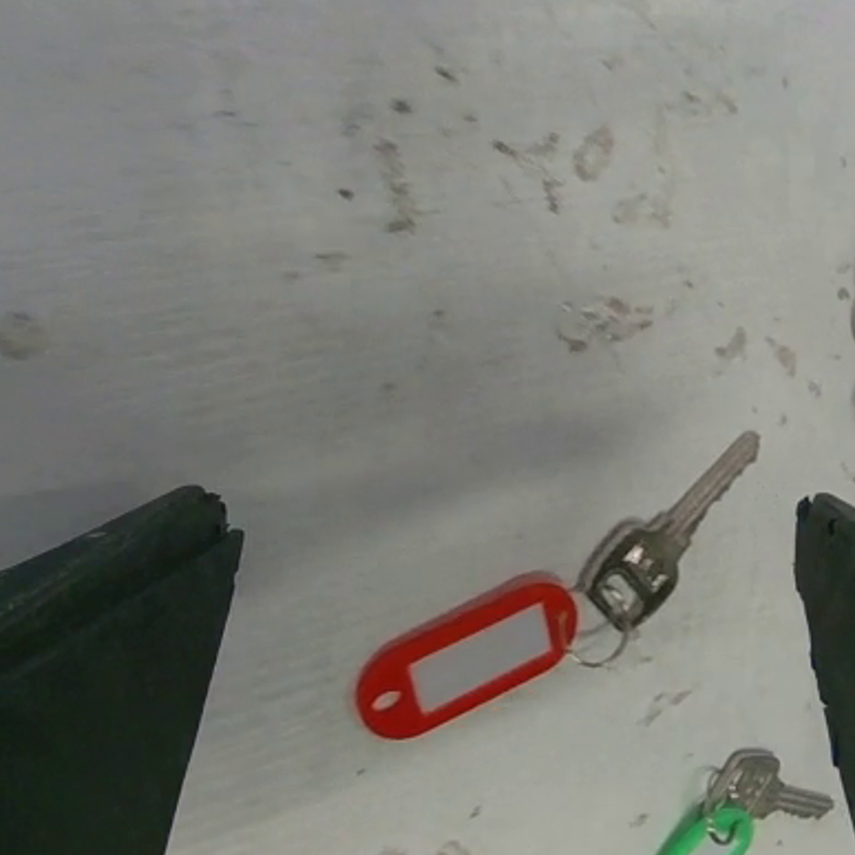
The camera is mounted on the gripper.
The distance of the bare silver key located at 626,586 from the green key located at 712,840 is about 8.5 centimeters.
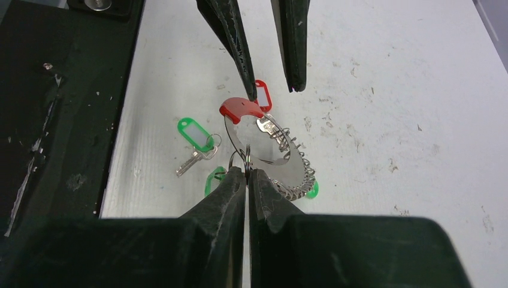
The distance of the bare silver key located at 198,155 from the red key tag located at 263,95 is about 12.0 centimeters.
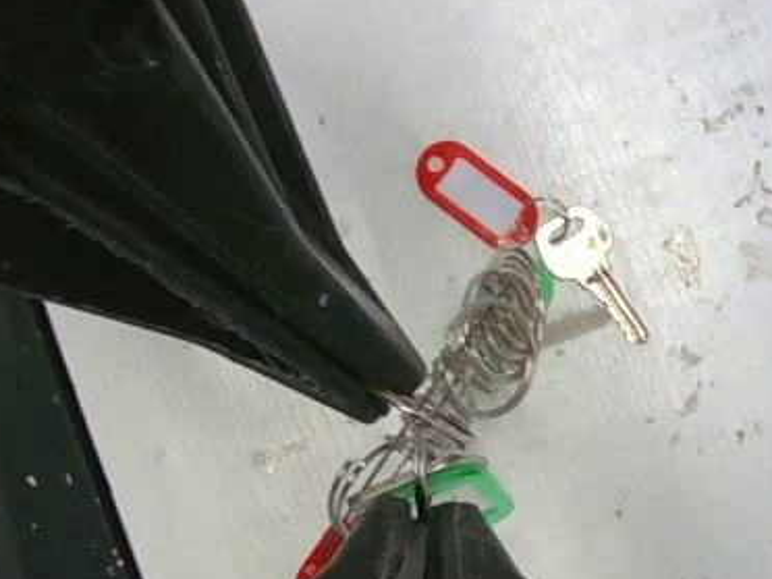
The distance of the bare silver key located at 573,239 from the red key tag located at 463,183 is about 4.4 centimeters.
